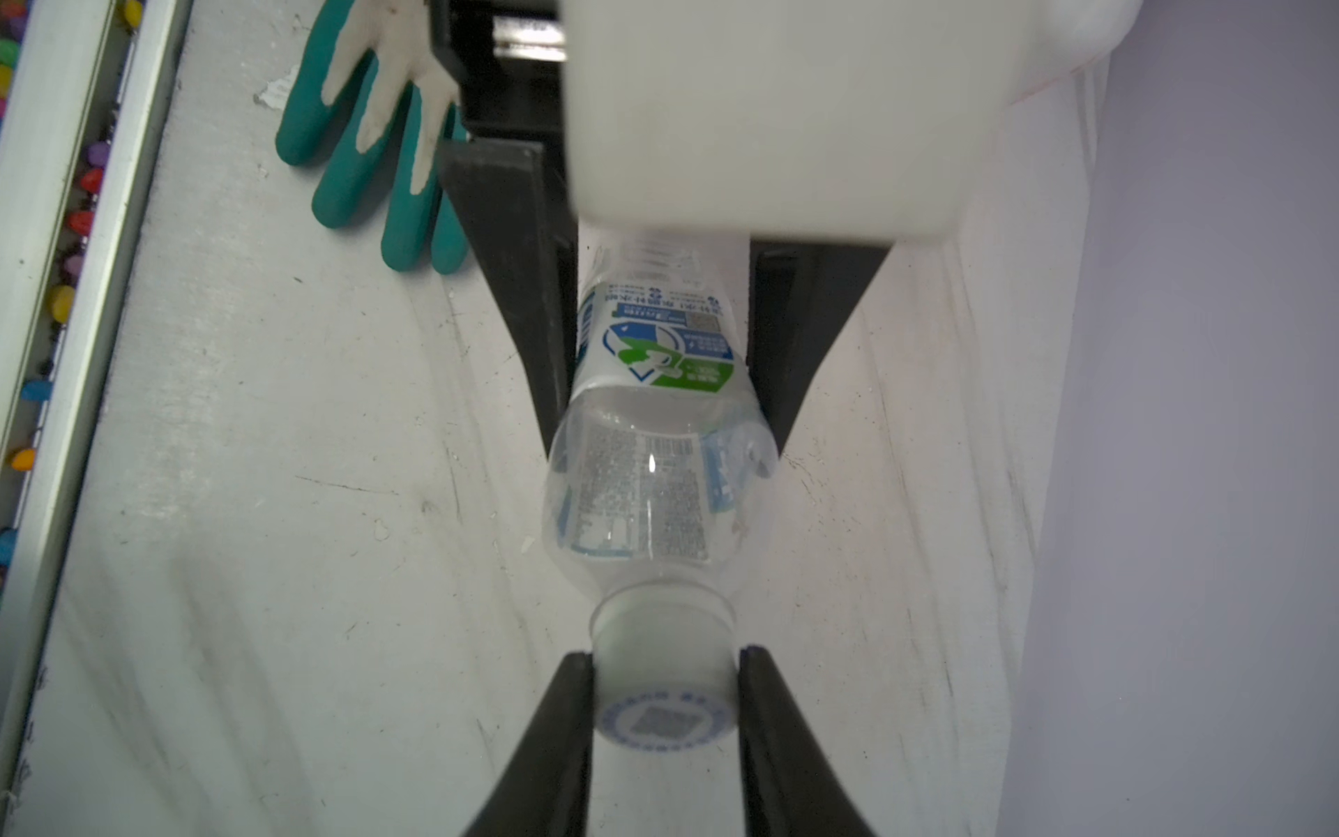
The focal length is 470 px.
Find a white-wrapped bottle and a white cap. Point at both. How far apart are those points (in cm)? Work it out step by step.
White-wrapped bottle: at (662, 457), depth ≈ 10.7 cm
White cap: at (662, 629), depth ≈ 8.8 cm
Difference across the image ≈ 2.8 cm
Depth difference = 10.7 − 8.8 = 1.9 cm
Straight-line distance = √(difference across the image² + depth difference²) = √(2.8² + 1.9²) = 3.4 cm
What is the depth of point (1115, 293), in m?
0.492
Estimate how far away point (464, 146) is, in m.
0.095
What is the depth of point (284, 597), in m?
0.225
